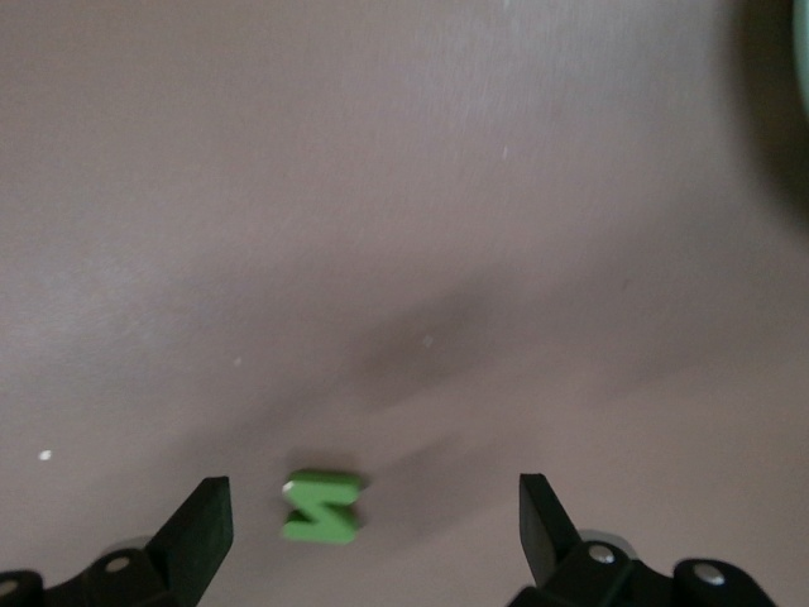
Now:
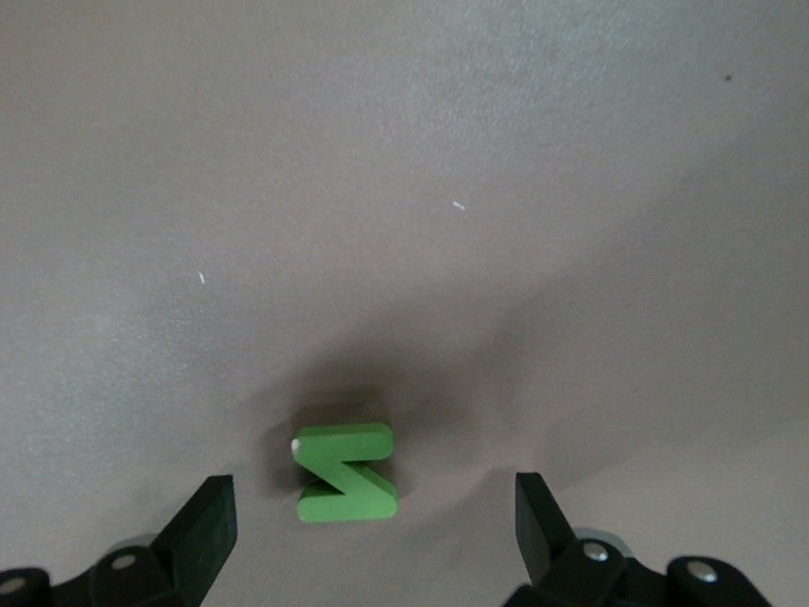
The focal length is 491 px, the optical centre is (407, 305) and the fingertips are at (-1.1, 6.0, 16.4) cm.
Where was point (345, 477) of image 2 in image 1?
[320, 514]
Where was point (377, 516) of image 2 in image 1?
[338, 542]
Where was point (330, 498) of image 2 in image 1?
[307, 525]
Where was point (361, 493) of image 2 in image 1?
[329, 526]
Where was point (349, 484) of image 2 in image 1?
[322, 519]
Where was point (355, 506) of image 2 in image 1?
[324, 533]
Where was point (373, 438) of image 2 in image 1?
[345, 488]
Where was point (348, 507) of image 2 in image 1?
[318, 533]
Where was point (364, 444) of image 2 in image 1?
[337, 493]
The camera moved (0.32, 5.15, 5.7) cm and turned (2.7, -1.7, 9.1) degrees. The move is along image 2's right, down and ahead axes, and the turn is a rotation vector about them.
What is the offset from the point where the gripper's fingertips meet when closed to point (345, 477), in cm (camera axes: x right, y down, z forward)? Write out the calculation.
Same point in image 1: (320, 514)
Lens distortion: small
Without the rotation = (320, 514) rotated by (-2.7, 1.7, -9.1) degrees = (370, 551)
Shift in y = 551 − 477 = 74 px
Pixels from centre = 551 − 305 = 246 px
Depth = (focal length × move down − pixels from centre × move ahead) ÷ shift = (491 × 5.15 − 246 × 5.7) ÷ 74 = (2528.65 − 1402.2) ÷ 74 = 1126.45 ÷ 74 = 15.2 cm
Right of the camera = (x − centre x) × depth ÷ focal length = (345 − 407) × 15.2 ÷ 491 = -1.9 cm
Down from the camera = (y − centre y) × depth ÷ focal length = (477 − 305) × 15.2 ÷ 491 = 5.3 cm
Offset = (right, down, depth) − fingertips = (-1.9, 5.3, 15.2) − (-1.1, 6.0, 16.4) = (-0.8, -0.7, -1.2) cm
Between the fingers? yes
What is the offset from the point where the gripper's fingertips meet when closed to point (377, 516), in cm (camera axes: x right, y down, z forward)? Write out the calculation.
Same point in image 1: (338, 542)
Lens distortion: small
Without the rotation = (338, 542) rotated by (-2.7, 1.7, -9.1) degrees = (392, 577)
Shift in y = 577 − 516 = 61 px
Pixels from centre = 577 − 305 = 272 px
Depth = (focal length × move down − pixels from centre × move ahead) ÷ shift = (491 × 5.15 − 272 × 5.7) ÷ 61 = (2528.65 − 1550.4) ÷ 61 = 978.25 ÷ 61 = 16.0 cm
Right of the camera = (x − centre x) × depth ÷ focal length = (377 − 407) × 16.0 ÷ 491 = -1.0 cm
Down from the camera = (y − centre y) × depth ÷ focal length = (516 − 305) × 16.0 ÷ 491 = 6.9 cm
Offset = (right, down, depth) − fingertips = (-1.0, 6.9, 16.0) − (-1.1, 6.0, 16.4) = (0.1, 0.9, -0.4) cm
Between the fingers? yes
